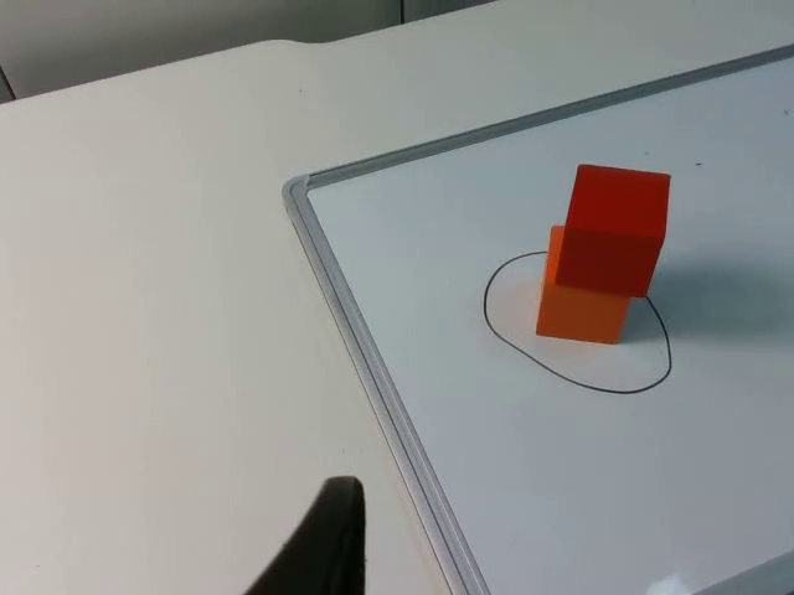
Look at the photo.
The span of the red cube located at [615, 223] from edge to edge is 4.9 centimetres.
